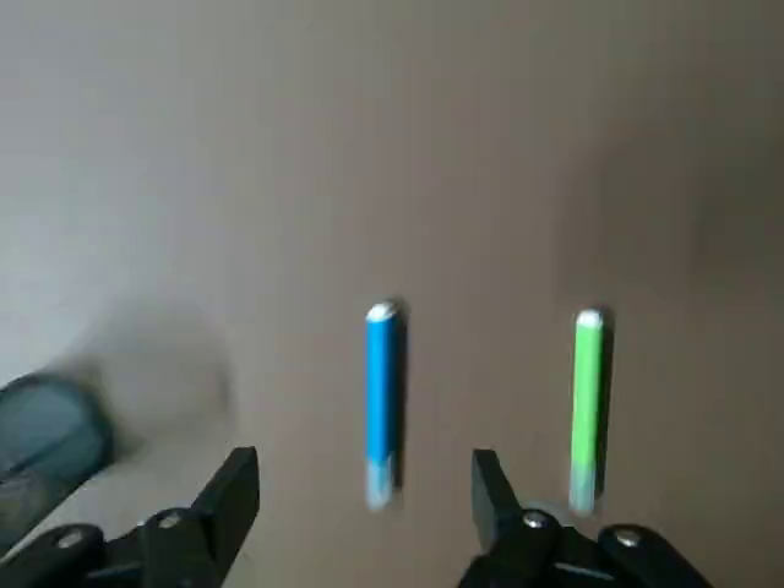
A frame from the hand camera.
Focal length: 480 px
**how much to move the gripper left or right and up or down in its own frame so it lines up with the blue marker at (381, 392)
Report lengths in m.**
Right: 0.001 meters, then down: 0.022 meters.

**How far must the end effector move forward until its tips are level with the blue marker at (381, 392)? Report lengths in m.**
0.138 meters.

